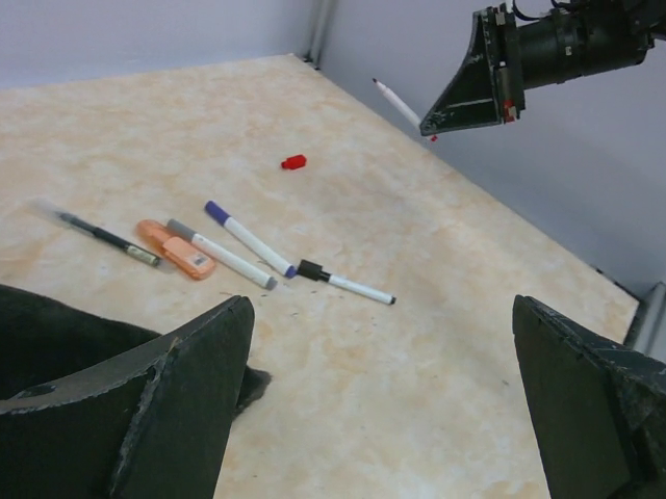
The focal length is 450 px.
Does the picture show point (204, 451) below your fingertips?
Yes.
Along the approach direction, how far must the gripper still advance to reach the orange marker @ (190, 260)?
17.5 centimeters.
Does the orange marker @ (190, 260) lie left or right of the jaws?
Left.
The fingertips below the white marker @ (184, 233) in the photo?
Yes.
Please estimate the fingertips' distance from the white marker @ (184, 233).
34.4 centimeters.
